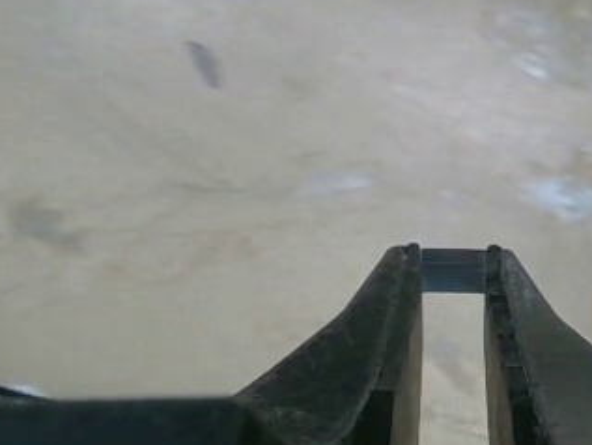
Ranking point (434, 275) and point (107, 62) by distance from the camera, which comes out farther?
Answer:
Point (107, 62).
Ranking point (30, 326) and point (140, 159) by distance from the camera, which comes out farther?
Answer:
Point (30, 326).
Ranking point (581, 395) and point (538, 53) by distance from the camera, which comes out farther?
Answer:
Point (538, 53).
Camera distance of point (133, 55)?
Answer:
237 mm.
